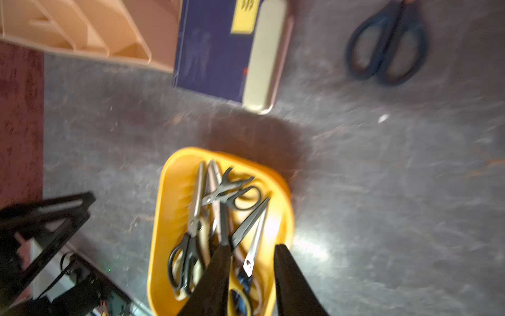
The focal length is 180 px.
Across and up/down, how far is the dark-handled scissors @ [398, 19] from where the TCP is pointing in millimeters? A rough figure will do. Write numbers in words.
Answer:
Right: one hundred forty millimetres, up: one hundred twenty-two millimetres
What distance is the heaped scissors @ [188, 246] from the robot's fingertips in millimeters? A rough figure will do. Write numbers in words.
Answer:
One hundred ninety-nine millimetres
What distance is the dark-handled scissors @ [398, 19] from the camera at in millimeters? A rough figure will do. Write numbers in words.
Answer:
One hundred sixty-seven millimetres
